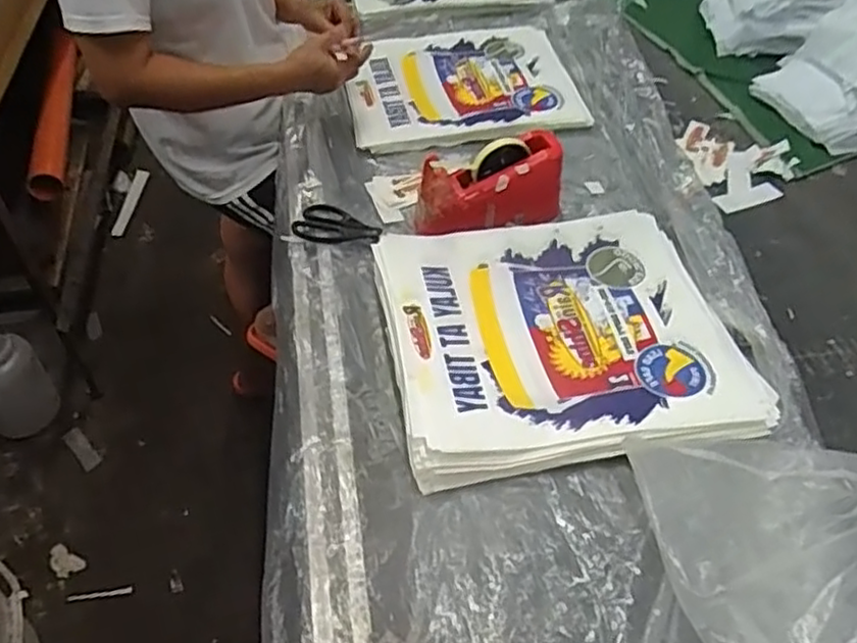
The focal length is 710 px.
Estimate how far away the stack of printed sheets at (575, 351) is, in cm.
81.3
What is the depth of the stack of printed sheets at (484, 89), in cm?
117.5
